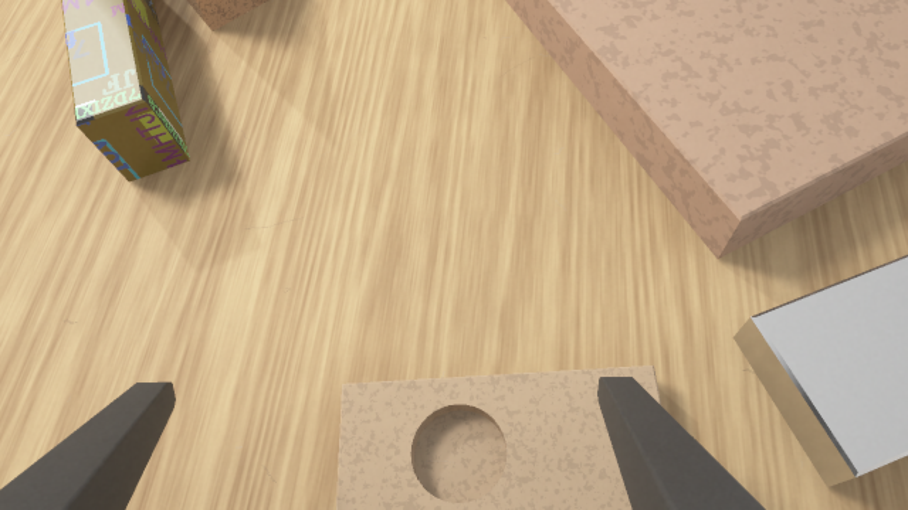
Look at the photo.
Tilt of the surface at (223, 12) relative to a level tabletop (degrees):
90 deg
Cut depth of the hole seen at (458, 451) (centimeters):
0.6 cm
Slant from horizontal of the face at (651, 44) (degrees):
0 deg
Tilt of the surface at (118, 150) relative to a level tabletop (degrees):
90 deg
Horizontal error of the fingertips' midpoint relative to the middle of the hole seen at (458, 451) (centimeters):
1.6 cm
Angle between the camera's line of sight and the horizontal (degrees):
62 deg
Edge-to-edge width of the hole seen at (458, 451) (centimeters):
2.4 cm
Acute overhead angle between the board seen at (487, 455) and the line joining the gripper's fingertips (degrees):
1 deg
